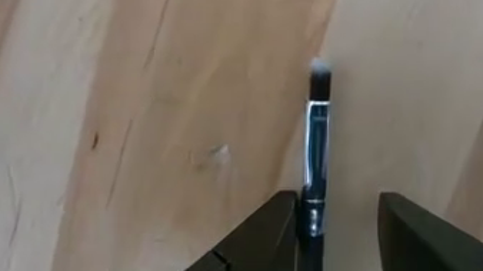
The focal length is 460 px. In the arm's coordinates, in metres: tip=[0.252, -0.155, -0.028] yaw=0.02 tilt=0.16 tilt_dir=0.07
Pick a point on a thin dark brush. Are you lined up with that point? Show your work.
Thin dark brush: pixel (315, 177)
Where the gripper would land: (337, 211)
Gap right in the image ≈ -0.007 m
Gap up in the image ≈ 0.014 m
Image right, in the arm's axes = (cos(yaw), sin(yaw)) = (cos(0.02), sin(0.02)) = (1.000, 0.020)
Image up, in the arm's axes = (-sin(yaw), cos(yaw)) = (-0.020, 1.000)
Move = gap right × image right + gap up × image up = -0.007 × (1.000, 0.020) + 0.014 × (-0.020, 1.000) = (-0.007, 0.014) m
New position = tip + move = (0.252, -0.155) + (-0.007, 0.014) = (0.245, -0.141) m
Distance to move = √((-0.007)² + 0.014²) = 0.016 m
Lined up (within 0.02 m)? 0.016 < 0.02, so yes
